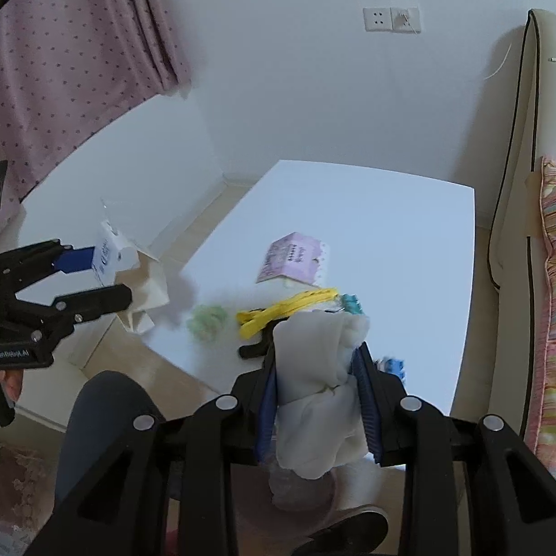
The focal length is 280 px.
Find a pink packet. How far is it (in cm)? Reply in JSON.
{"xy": [295, 261], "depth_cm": 29.9}
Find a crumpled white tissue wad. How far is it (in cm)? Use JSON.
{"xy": [316, 383], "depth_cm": 9.5}
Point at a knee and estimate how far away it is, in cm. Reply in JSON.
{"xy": [103, 424], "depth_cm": 23.2}
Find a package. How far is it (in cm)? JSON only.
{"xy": [109, 254], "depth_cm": 14.6}
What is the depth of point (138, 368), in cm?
82.3
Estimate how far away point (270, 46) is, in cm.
72.3
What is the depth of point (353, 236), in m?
0.337
